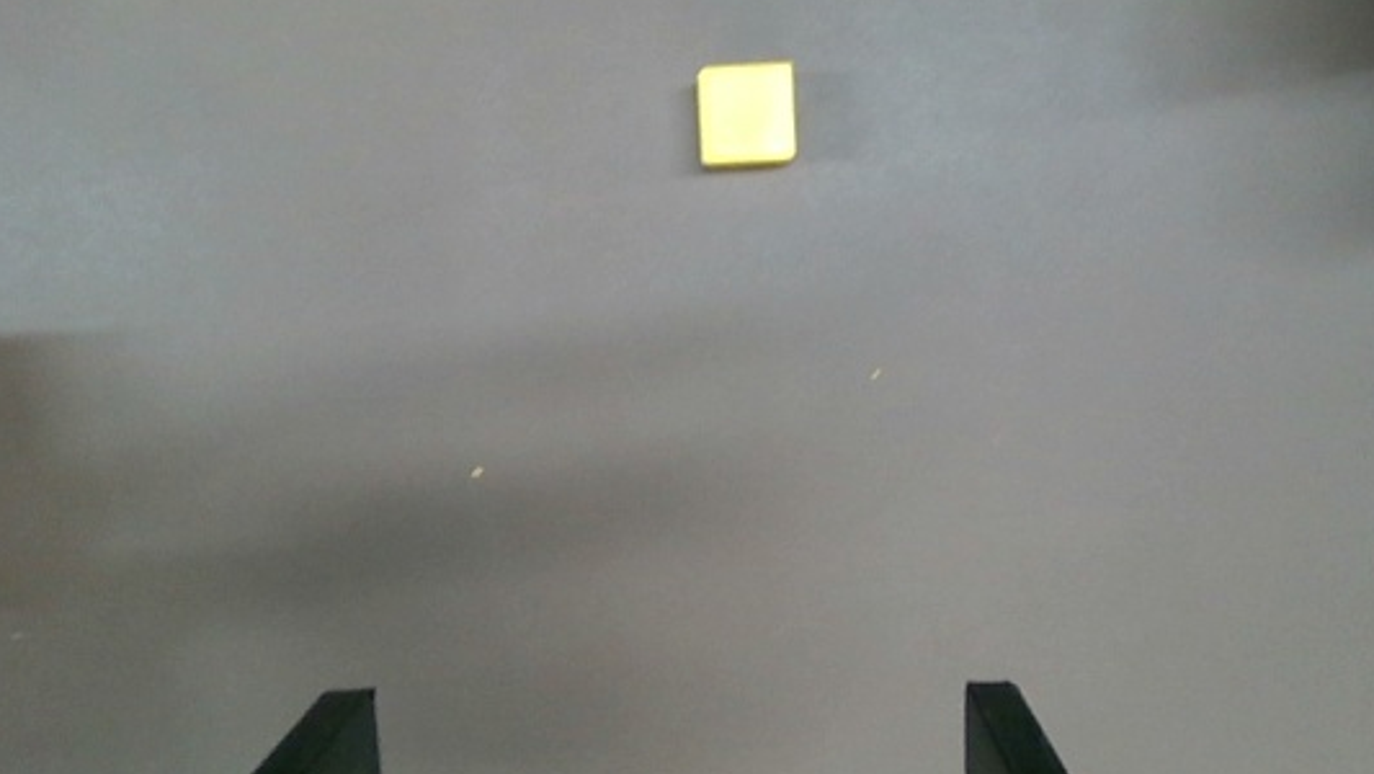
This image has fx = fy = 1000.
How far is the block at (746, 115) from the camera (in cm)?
51.4
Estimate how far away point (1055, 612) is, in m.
0.591
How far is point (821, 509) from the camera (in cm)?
58.8
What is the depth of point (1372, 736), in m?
0.594
